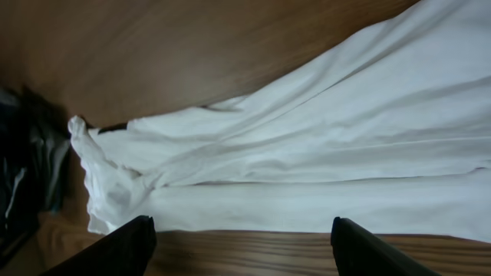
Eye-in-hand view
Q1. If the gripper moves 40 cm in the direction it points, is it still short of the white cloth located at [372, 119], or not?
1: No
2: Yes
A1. 1

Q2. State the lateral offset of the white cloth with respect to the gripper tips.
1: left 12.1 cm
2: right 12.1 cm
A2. 2

